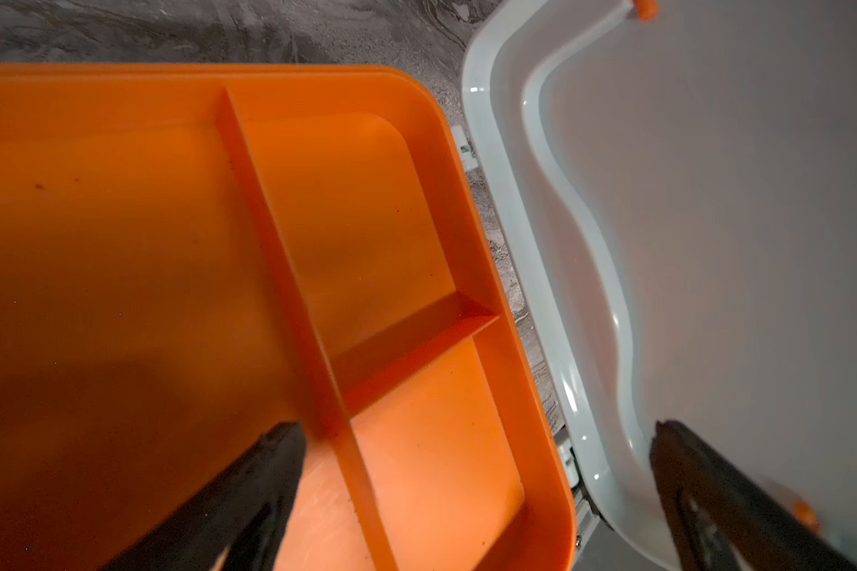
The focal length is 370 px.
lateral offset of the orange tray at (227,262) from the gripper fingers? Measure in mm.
Left: 85 millimetres.
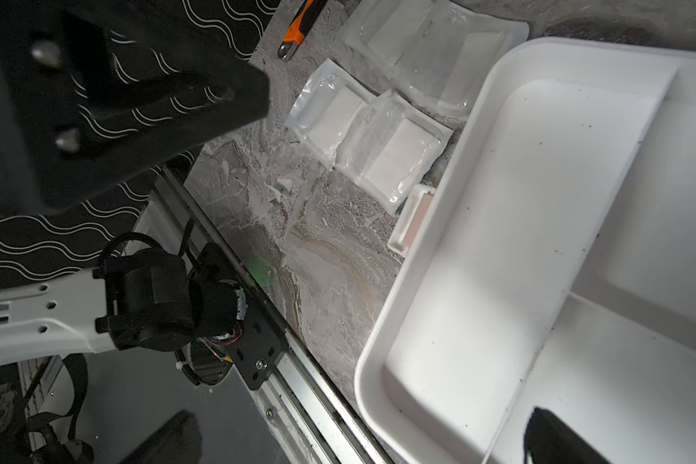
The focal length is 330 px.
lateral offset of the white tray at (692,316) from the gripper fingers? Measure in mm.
Right: 144 millimetres.
